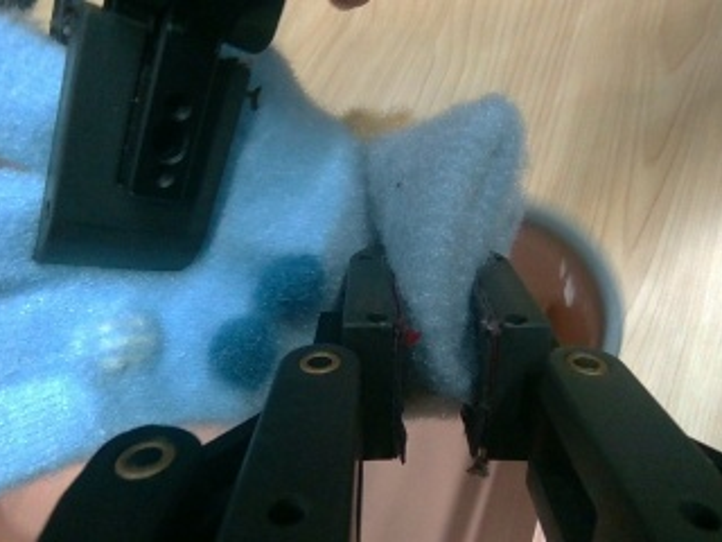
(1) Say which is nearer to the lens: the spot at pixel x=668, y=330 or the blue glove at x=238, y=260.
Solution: The blue glove at x=238, y=260
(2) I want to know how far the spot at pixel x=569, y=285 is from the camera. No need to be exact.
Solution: 23 centimetres
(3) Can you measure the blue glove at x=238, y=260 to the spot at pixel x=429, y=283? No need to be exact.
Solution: 6 centimetres
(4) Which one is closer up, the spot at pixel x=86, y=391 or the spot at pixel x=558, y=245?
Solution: The spot at pixel x=86, y=391
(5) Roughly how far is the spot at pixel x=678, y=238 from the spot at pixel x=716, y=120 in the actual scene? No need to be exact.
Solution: 7 centimetres
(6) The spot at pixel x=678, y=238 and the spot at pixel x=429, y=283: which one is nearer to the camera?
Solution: The spot at pixel x=429, y=283
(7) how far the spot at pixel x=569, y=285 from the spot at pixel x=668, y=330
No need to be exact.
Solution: 5 centimetres
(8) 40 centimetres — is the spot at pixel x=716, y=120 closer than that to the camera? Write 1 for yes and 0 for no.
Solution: 1
